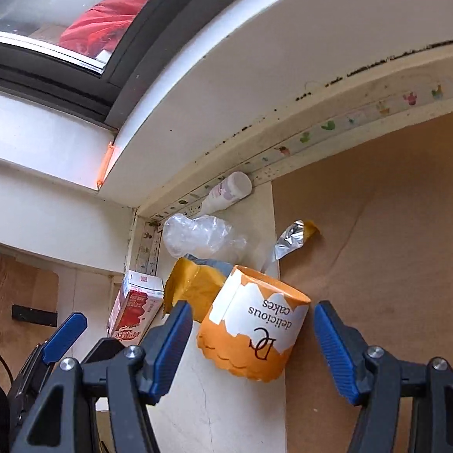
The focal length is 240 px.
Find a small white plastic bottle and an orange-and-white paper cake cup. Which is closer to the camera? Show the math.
Small white plastic bottle: at (228, 189), depth: about 19.5 cm
Orange-and-white paper cake cup: at (256, 324), depth: about 10.6 cm
Depths: 10.6 < 19.5
Closer to the camera: orange-and-white paper cake cup
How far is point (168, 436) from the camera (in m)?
0.24
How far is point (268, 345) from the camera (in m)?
0.11
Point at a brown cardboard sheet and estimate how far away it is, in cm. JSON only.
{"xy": [406, 227], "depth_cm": 11.7}
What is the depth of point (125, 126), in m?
0.27
